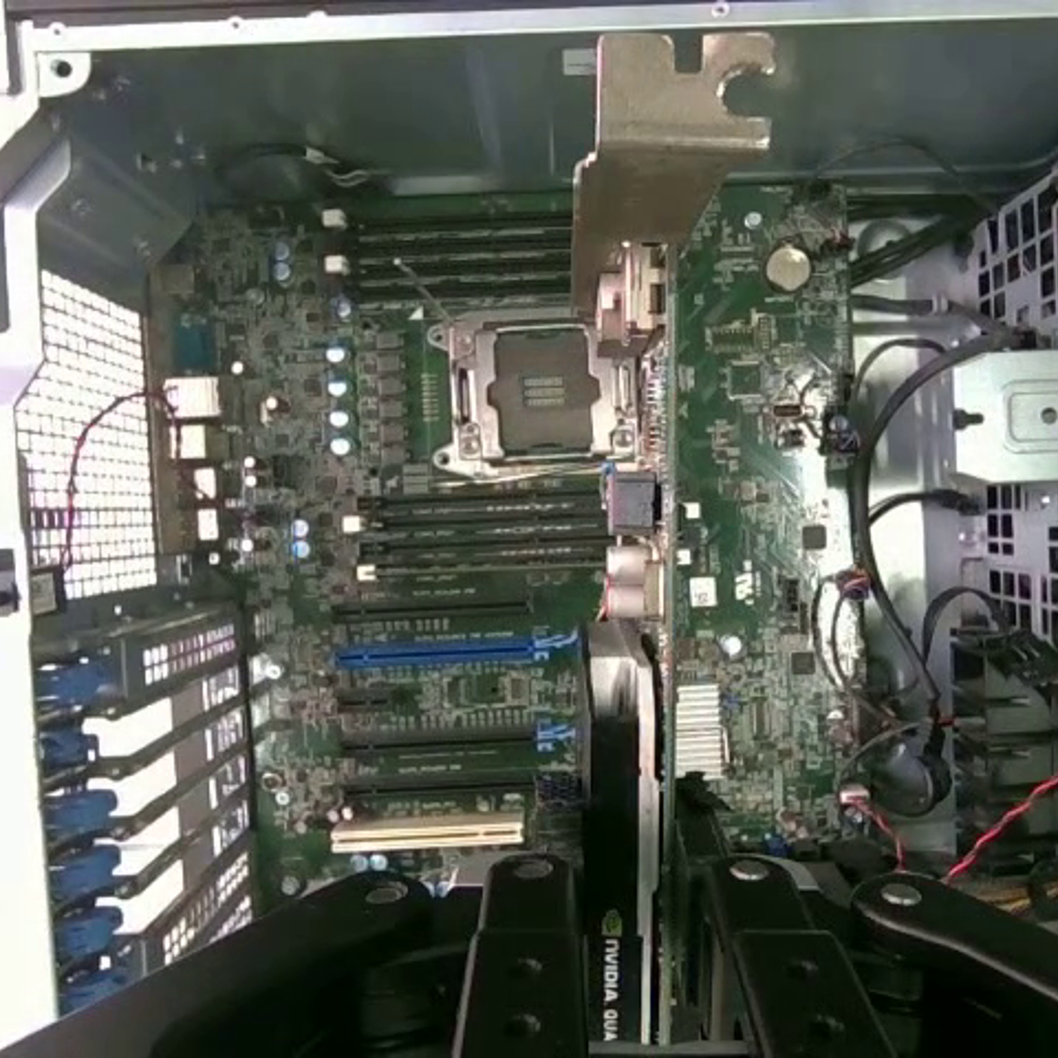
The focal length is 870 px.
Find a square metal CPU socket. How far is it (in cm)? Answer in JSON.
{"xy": [541, 402], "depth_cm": 39.3}
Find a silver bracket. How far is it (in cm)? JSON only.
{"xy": [1041, 413], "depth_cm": 32.1}
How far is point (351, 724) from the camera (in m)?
0.398
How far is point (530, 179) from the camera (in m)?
0.383
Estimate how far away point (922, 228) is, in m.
0.412
